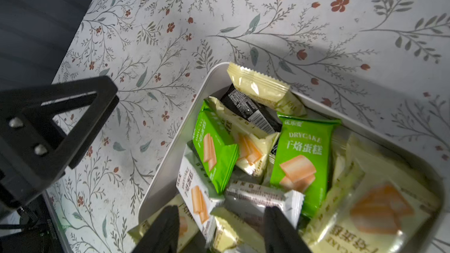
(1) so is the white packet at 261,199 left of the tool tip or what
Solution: No
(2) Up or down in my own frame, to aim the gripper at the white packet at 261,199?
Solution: Down
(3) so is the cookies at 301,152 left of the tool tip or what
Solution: No
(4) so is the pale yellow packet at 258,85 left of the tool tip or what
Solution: No
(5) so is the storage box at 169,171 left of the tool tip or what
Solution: Yes
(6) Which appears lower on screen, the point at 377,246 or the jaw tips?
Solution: The point at 377,246
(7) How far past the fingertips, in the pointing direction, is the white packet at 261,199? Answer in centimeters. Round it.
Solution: 5 centimeters
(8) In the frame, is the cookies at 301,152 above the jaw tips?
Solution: Yes
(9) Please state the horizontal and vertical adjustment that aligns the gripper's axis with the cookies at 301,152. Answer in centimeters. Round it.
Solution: Right: 7 centimeters, down: 3 centimeters
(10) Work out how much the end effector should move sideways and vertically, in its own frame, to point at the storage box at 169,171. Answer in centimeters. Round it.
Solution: Left: 6 centimeters, down: 7 centimeters
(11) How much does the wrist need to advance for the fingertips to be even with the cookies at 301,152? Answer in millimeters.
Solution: 76 millimeters
